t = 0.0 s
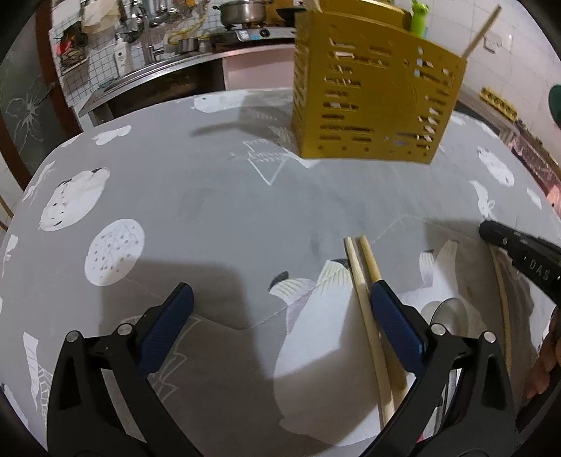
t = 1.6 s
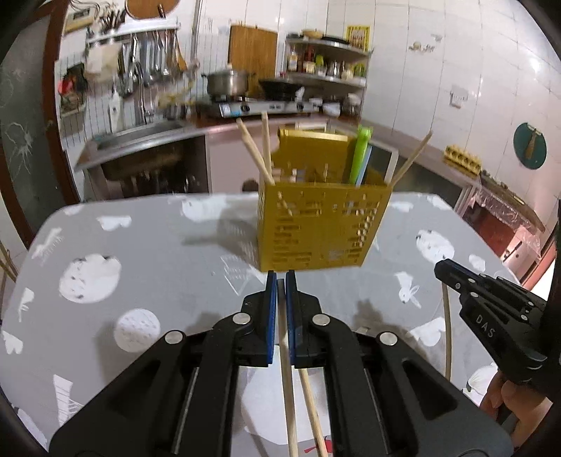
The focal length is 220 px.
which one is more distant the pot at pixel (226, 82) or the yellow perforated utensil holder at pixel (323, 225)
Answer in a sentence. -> Of the pot at pixel (226, 82) and the yellow perforated utensil holder at pixel (323, 225), the one farther from the camera is the pot.
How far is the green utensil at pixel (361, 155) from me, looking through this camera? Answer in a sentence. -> The green utensil at pixel (361, 155) has a depth from the camera of 27.0 cm.
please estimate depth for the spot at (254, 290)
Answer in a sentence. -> From the viewpoint of this photo, the spot at (254, 290) is 25.4 cm away.
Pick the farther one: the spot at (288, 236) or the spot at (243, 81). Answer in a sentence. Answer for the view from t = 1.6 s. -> Of the pair the spot at (288, 236) and the spot at (243, 81), the one farther out is the spot at (243, 81).
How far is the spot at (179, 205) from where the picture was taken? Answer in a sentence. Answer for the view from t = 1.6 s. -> In camera coordinates, the spot at (179, 205) has a depth of 36.7 cm.
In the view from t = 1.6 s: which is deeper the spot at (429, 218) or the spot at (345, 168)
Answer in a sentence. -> In terms of distance to the camera, between the spot at (429, 218) and the spot at (345, 168) the larger belongs to the spot at (429, 218).
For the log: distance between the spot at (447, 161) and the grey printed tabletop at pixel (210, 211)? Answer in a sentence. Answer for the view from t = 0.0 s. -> Going straight from the spot at (447, 161) to the grey printed tabletop at pixel (210, 211) covers 26.7 cm.
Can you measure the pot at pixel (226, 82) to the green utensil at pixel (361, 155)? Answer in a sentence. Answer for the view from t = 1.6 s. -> The 3D distance between the pot at pixel (226, 82) and the green utensil at pixel (361, 155) comes to 107.0 cm.
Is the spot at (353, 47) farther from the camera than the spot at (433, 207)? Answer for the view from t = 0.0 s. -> No
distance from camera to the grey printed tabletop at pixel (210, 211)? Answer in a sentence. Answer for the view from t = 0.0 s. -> The grey printed tabletop at pixel (210, 211) sits 14.8 cm from the camera.
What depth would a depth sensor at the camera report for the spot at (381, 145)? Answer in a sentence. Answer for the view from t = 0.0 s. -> The distance between the camera and the spot at (381, 145) comes out to 17.9 cm.
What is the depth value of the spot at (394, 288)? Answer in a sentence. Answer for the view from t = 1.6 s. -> The distance between the lens and the spot at (394, 288) is 27.1 cm.
